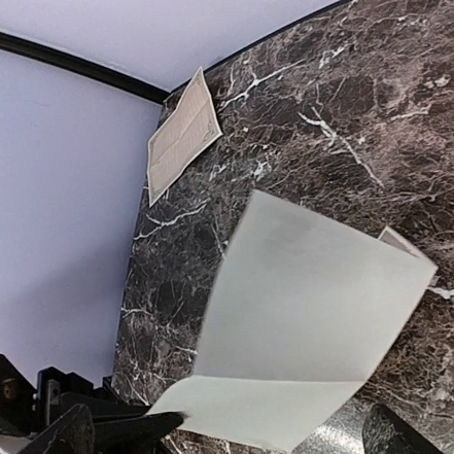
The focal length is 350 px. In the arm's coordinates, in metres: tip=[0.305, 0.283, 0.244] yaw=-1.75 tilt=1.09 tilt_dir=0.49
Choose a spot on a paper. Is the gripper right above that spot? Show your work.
Paper: at (313, 299)
Going straight down, the gripper lands at: (450, 369)
Error right in the picture ≈ -0.025 m
Error up in the picture ≈ 0.050 m
Picture right, in the arm's axes = (cos(yaw), sin(yaw)) = (cos(-1.75), sin(-1.75)) = (-0.178, -0.984)
Picture up, in the arm's axes = (-sin(yaw), cos(yaw)) = (0.984, -0.178)
Move = error right × picture right + error up × picture up = -0.025 × (-0.178, -0.984) + 0.050 × (0.984, -0.178) = (0.054, 0.016) m
Target = tip + move = (0.305, 0.283) + (0.054, 0.016) = (0.359, 0.299) m
Length of the move = √(0.054² + 0.016²) = 0.056 m
Lined up (within 0.02 m)? 0.056 ≥ 0.02, so no
